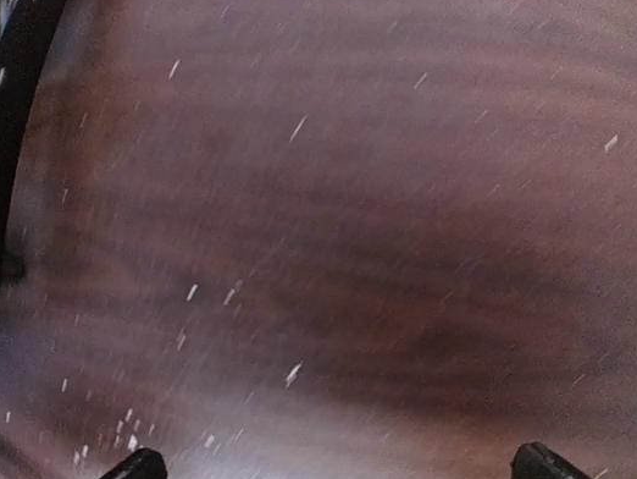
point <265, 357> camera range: 7.2 in.
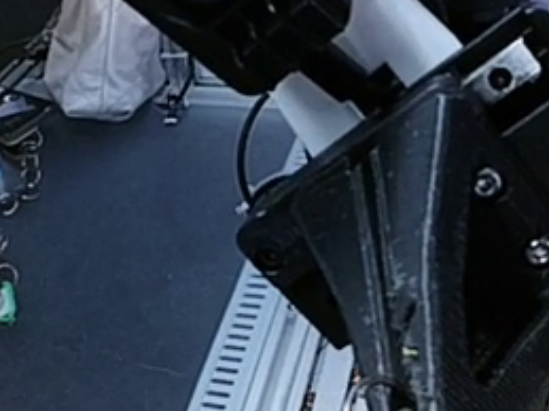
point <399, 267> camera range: 5.2 in.
